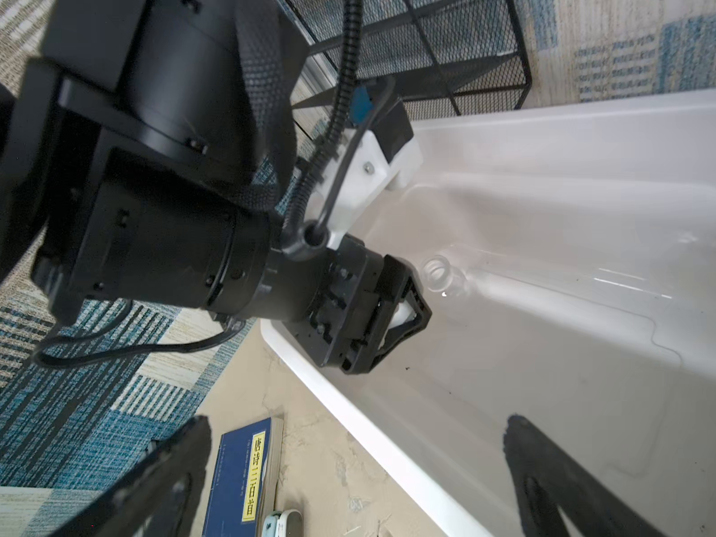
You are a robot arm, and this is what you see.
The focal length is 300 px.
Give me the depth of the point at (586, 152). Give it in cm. About 20.8 cm from the camera.
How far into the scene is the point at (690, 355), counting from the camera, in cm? Roughly 23.2 cm from the viewpoint.
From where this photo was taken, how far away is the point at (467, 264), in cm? Its depth is about 37.9 cm.
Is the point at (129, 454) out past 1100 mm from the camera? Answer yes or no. no
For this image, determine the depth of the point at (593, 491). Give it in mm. Maybe 66 mm.
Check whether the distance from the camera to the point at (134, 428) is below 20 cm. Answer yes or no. no
